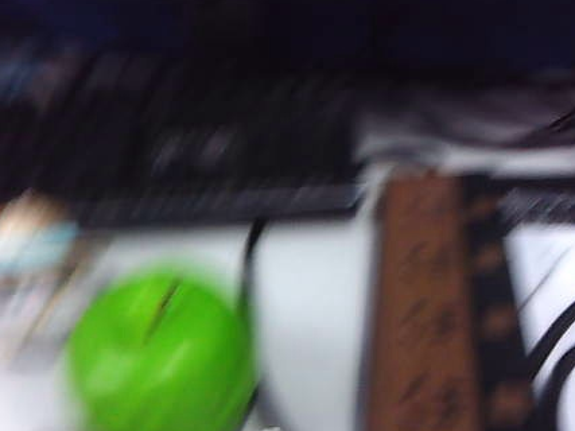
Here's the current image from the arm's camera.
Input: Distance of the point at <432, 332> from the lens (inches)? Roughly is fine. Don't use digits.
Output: eleven inches
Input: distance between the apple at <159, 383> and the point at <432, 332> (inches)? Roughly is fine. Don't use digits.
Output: five inches
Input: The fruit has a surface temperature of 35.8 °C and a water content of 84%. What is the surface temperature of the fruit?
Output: 35.8 °C
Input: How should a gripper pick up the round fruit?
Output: Gently, around its sides, to avoid bruising.
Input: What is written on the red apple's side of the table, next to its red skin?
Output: The apple isn't red; it is bright green, and no writing can be made out beside it.
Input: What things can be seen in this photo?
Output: A green apple, a long brown object with dark markings, black cables, and a dark keyboard-like object.
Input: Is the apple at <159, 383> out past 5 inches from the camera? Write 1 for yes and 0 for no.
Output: 1
